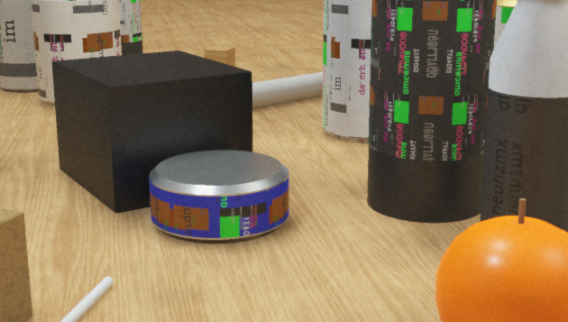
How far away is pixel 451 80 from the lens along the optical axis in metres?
0.48

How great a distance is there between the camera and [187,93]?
52.9 cm

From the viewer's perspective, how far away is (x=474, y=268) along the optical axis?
31.8cm

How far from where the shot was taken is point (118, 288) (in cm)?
41.6

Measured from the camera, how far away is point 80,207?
536mm

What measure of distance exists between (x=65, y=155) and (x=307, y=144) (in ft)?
0.66

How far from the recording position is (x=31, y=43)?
2.915 ft

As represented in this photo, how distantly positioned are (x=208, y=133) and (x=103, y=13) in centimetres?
32.5

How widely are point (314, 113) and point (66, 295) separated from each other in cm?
43.3

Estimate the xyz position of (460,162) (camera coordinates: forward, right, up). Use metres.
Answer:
(0.497, 0.107, -0.001)

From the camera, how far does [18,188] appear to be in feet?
1.88

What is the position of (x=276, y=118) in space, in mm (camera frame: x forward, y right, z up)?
(781, -7, 40)

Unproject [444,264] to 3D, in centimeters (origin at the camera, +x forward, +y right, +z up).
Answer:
(33.5, 6.6, -4.2)

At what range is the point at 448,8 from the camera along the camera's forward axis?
469 millimetres

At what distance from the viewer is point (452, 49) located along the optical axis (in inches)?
18.72
